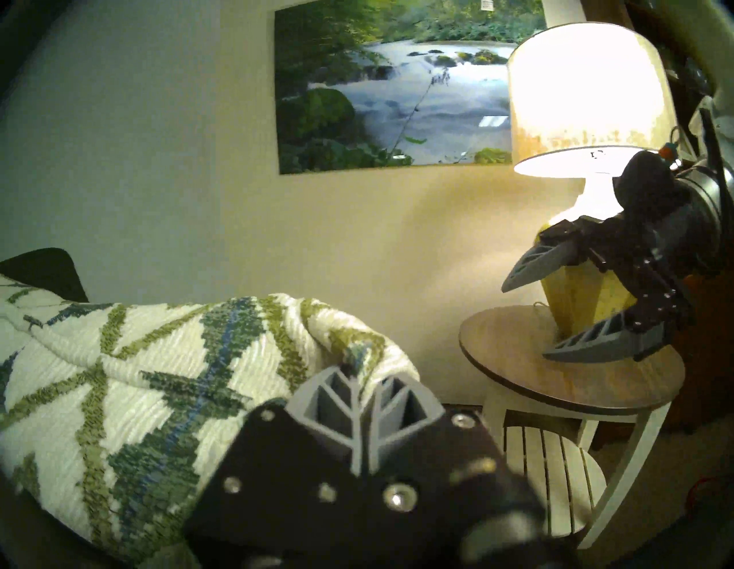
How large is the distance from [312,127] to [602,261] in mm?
1251

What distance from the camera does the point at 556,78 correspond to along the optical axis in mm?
473

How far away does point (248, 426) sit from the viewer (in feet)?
0.239

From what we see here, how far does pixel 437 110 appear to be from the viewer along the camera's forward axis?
1.059 meters

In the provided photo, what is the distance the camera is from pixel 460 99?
1.029 meters

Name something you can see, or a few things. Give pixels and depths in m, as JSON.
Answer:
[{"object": "round wooden side table", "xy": [577, 381], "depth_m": 0.517}, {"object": "lit lamp", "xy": [588, 98], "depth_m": 0.434}]

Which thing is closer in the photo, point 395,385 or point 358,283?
point 395,385

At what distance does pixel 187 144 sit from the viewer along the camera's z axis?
3.536 feet

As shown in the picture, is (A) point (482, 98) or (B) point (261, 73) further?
(B) point (261, 73)

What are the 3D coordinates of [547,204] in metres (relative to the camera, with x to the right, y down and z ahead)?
(0.756, -0.339, 1.085)

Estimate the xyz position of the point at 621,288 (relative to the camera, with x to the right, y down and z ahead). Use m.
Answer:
(0.579, 0.005, 0.548)

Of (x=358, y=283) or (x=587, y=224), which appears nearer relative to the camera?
(x=587, y=224)

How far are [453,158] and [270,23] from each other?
1.074 meters

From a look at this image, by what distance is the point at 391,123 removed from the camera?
1.108 meters

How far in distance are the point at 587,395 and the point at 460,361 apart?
872 millimetres

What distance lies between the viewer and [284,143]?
3.983ft

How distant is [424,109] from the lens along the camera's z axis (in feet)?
3.501

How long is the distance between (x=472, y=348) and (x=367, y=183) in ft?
2.712
